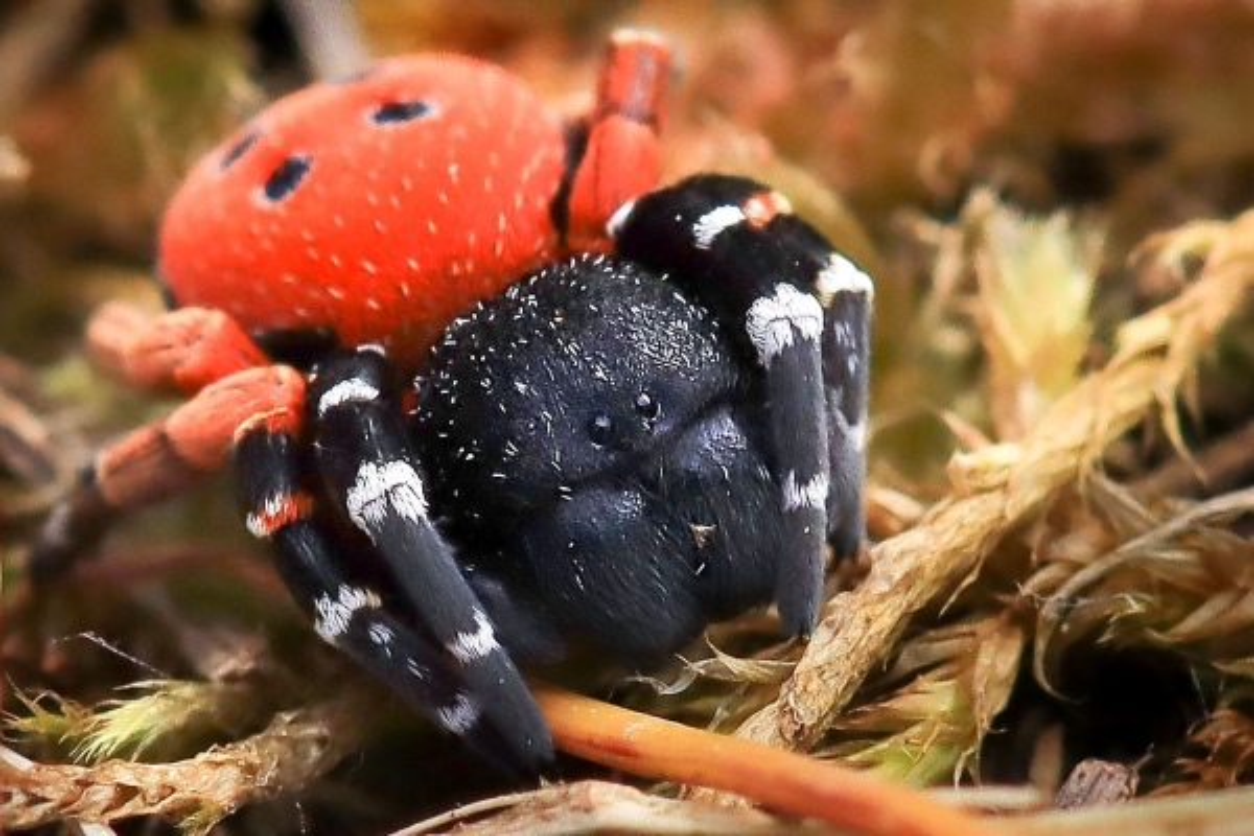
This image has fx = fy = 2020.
The physical width of the spider at [494, 383] comes out to 0.4 in.
Seen from the camera, the spider at [494, 383] lies at a depth of 1.0 in.
